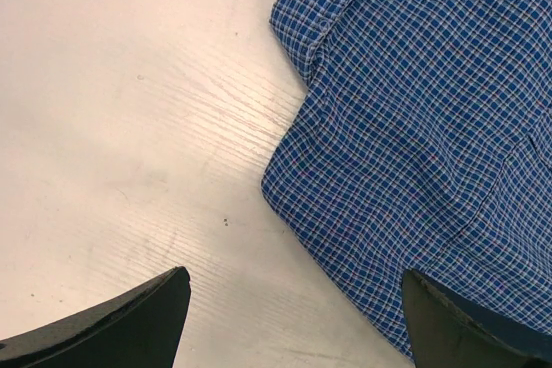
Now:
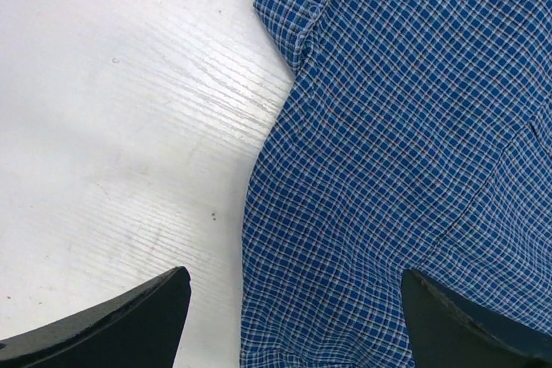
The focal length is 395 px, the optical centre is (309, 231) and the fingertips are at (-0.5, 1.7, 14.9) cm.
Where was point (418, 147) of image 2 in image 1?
[429, 152]
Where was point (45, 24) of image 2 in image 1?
[78, 45]
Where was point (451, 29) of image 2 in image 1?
[452, 47]
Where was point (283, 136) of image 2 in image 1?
[298, 138]
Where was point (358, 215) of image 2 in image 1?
[374, 214]
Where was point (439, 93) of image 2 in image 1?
[441, 106]
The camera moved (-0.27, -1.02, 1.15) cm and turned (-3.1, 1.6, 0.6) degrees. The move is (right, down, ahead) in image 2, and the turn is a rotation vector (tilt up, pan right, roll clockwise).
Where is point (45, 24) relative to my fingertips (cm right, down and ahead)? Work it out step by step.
Match in image 1: (78, 45)
Lens distortion: small, but the parallax is too slight for a reliable depth
Depth by eye ≈ 20.9 cm
Right of the camera ≈ -14.2 cm
Down from the camera ≈ -11.1 cm
From the fingertips = (right, down, depth) - fingertips = (-14.2, -11.1, 20.9) - (-0.5, 1.7, 14.9) = (-13.7, -12.8, 6.0) cm
Is that point where the fingertips would close? no
